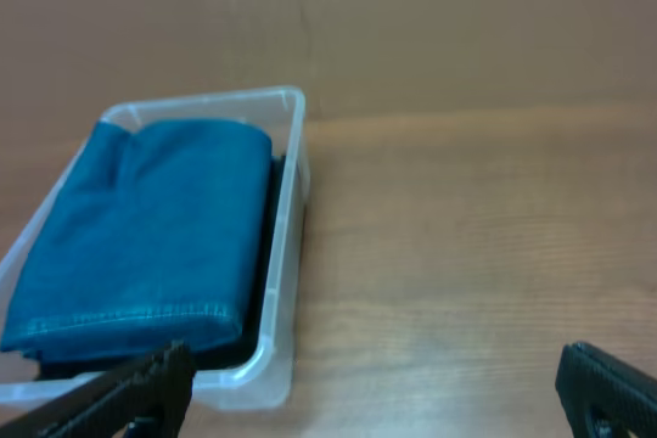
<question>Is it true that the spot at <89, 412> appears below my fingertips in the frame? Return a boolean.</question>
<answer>true</answer>
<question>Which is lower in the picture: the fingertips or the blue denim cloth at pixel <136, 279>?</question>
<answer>the fingertips</answer>
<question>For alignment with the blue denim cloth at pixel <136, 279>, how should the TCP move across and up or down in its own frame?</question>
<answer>21.4 centimetres to the left; 12.5 centimetres down</answer>
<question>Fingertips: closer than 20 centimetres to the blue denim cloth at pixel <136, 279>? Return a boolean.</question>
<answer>false</answer>
